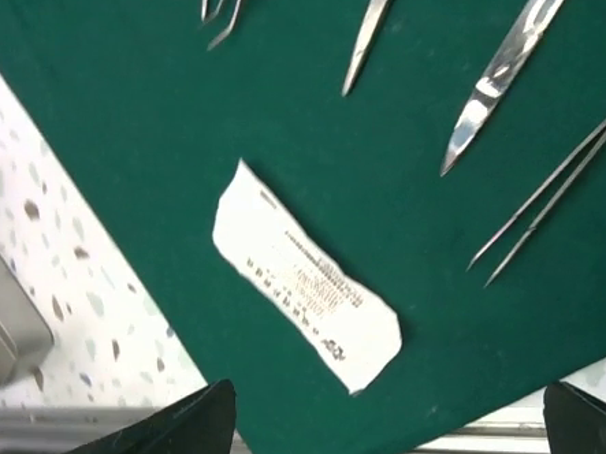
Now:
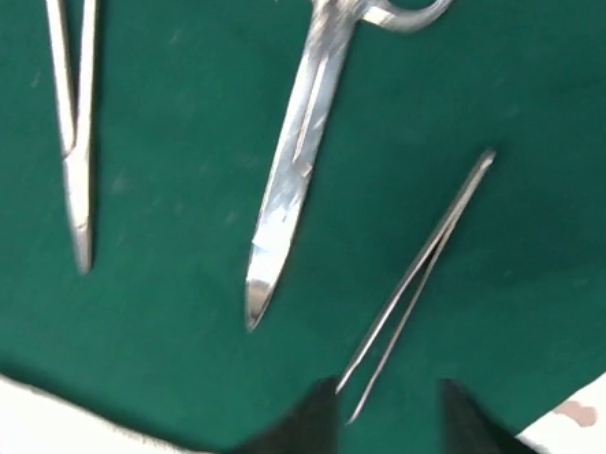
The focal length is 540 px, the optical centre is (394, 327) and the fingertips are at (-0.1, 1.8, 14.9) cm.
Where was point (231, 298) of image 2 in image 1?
[438, 141]
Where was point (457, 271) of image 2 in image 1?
out of view
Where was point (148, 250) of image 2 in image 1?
[395, 85]
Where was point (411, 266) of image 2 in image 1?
[581, 143]
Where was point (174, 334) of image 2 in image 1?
[383, 165]
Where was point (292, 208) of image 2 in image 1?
[514, 65]
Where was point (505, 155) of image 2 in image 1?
out of view
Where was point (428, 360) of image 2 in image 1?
[572, 239]
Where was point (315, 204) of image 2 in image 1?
[533, 65]
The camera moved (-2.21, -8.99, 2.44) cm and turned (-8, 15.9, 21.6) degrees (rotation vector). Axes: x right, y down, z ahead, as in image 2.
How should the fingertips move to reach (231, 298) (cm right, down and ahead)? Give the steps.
In image 1: (438, 141)
Lens distortion: small
With the camera's turn undone = (438, 141) rotated by (8, -15.9, -21.6) degrees = (193, 71)
Shift in y = 71 - 298 = -227 px
Pixels from centre = 71 - 327 = -256 px
Depth = (focal length * move down - pixels from centre * move ahead) / shift = (540 * (-8.99) - (-256) * 2.44) / (-227) = (-4854.6 - (-624.64)) / (-227) = -4229.96 / (-227) = 18.6 cm
Right of the camera = (x - centre x) * depth / focal length = (231 - 394) * 18.6 / 540 = -5.6 cm
Down from the camera = (y - centre y) * depth / focal length = (298 - 327) * 18.6 / 540 = -1.0 cm
Offset = (right, down, depth) - fingertips = (-5.6, -1.0, 18.6) - (-0.1, 1.8, 14.9) = (-5.5, -2.8, 3.7) cm
Would the fingertips close on that exact spot? no
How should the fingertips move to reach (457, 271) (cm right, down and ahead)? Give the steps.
In image 1: out of view, so can't triangulate
Depth ~ 16.8 cm
Right of the camera = (x - centre x) * depth / focal length = (457 - 394) * 16.8 / 540 = 2.0 cm
Down from the camera = (y - centre y) * depth / focal length = (271 - 327) * 16.8 / 540 = -1.7 cm
Offset = (right, down, depth) - fingertips = (2.0, -1.7, 16.8) - (-0.1, 1.8, 14.9) = (2.1, -3.5, 1.9) cm
Would the fingertips close on that exact spot? no
